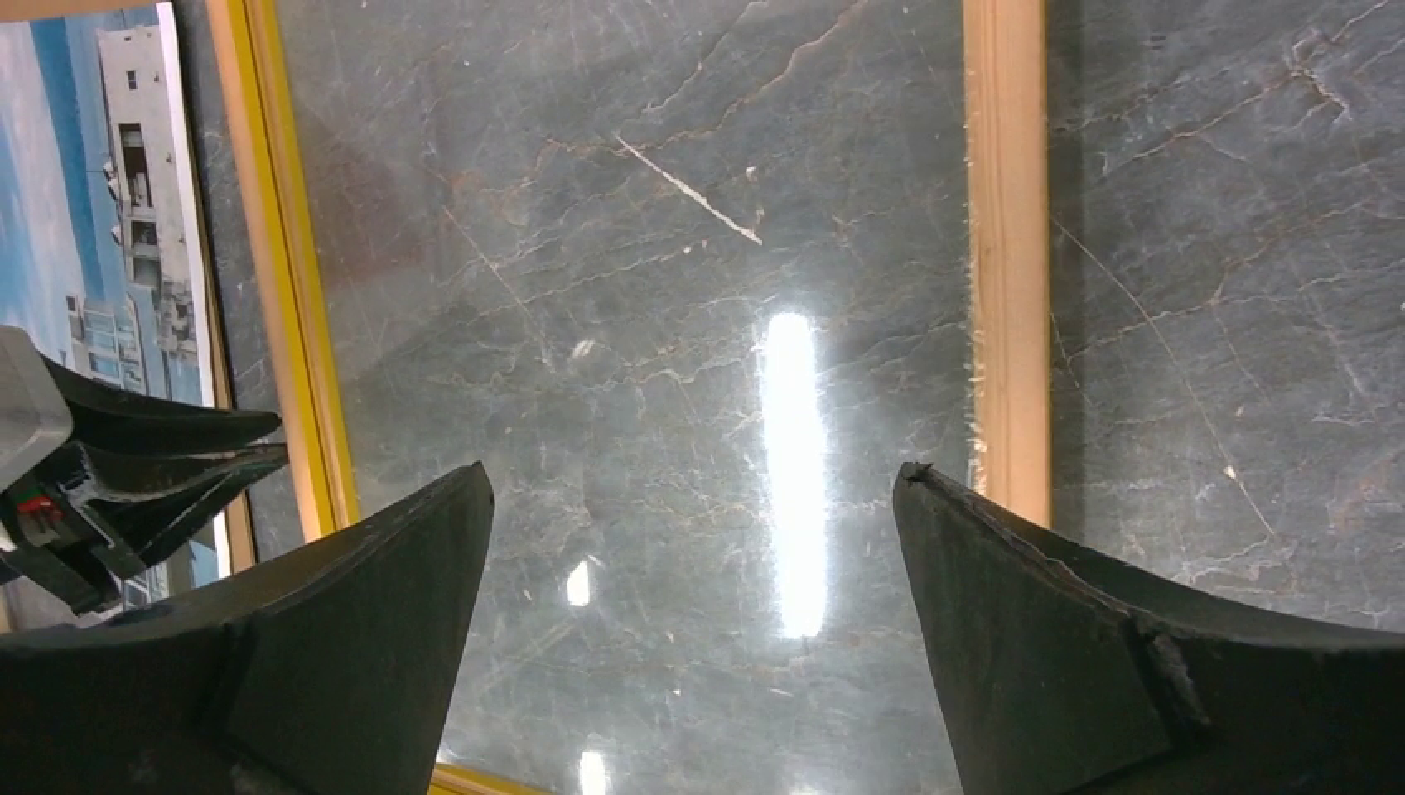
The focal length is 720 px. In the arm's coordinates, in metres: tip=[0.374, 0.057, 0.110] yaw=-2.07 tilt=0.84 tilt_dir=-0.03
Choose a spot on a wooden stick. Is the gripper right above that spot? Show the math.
Wooden stick: at (1008, 139)
Going straight down, the gripper lands at: (830, 406)
Offset right in the image ≈ 0.051 m
Offset up in the image ≈ 0.078 m
Image right, in the arm's axes = (cos(yaw), sin(yaw)) = (cos(-2.07), sin(-2.07)) = (-0.479, -0.878)
Image up, in the arm's axes = (-sin(yaw), cos(yaw)) = (0.878, -0.479)
Move = offset right * image right + offset up * image up = 0.051 * (-0.479, -0.878) + 0.078 * (0.878, -0.479) = (0.044, -0.082) m
Goal = tip + move = (0.374, 0.057) + (0.044, -0.082) = (0.418, -0.025) m
Length of the move = sqrt(0.044^2 + (-0.082)^2) = 0.093 m
Lined up (within 0.02 m)? 0.093 >= 0.02, so no
